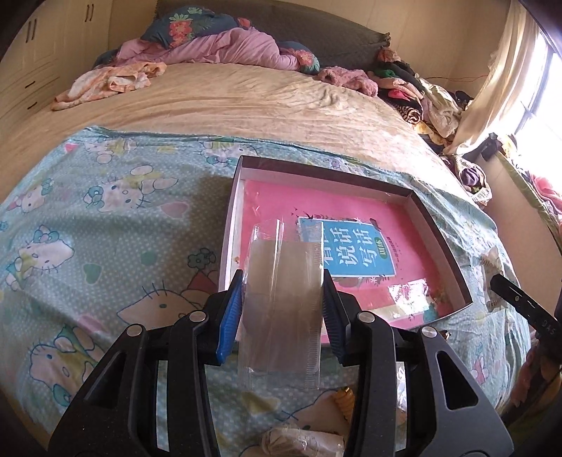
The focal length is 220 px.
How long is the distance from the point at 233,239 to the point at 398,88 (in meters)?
1.674

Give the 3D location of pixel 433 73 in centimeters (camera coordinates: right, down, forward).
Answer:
(161.3, -158.7, 141.0)

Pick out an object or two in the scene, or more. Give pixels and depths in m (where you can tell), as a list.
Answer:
- pink blanket (229, 45): 0.935 m
- clear plastic packet (281, 306)
- Hello Kitty sheet (106, 229): 0.186 m
- shallow box (431, 241): 0.284 m

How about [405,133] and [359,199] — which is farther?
[405,133]

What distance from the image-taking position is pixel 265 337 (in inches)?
3.79

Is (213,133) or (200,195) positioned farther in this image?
(213,133)

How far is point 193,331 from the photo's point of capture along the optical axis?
67 mm

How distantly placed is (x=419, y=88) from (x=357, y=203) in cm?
175.1

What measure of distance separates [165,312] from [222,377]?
74mm

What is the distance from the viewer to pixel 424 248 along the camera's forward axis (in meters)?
0.289

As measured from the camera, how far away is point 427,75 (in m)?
1.447

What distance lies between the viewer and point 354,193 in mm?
325

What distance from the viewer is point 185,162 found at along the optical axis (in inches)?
11.40

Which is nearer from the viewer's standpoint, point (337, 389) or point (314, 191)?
point (337, 389)

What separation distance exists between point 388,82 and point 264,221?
1.671 meters

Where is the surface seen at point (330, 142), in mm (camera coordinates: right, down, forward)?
(112, -185, 456)

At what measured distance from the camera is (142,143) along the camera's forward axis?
0.304 metres

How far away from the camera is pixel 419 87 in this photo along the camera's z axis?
4.060ft
